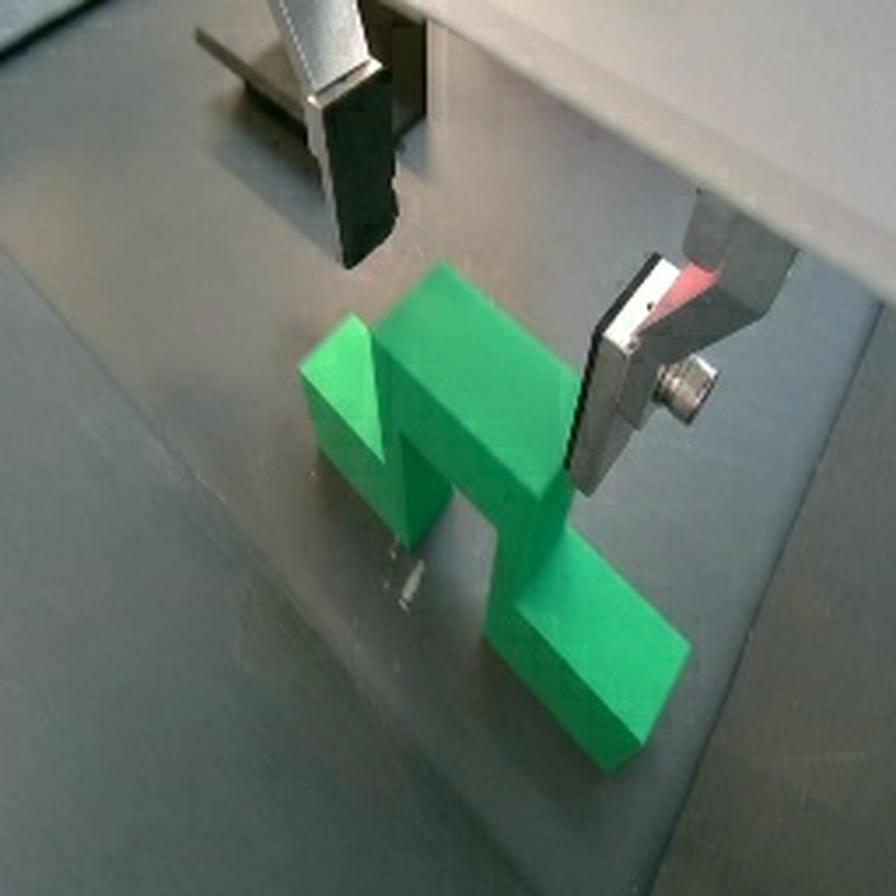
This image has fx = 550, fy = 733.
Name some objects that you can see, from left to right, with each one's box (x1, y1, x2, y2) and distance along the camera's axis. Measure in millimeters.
black metal bracket: [196, 0, 427, 144], 338 mm
green plastic block: [301, 266, 690, 770], 148 mm

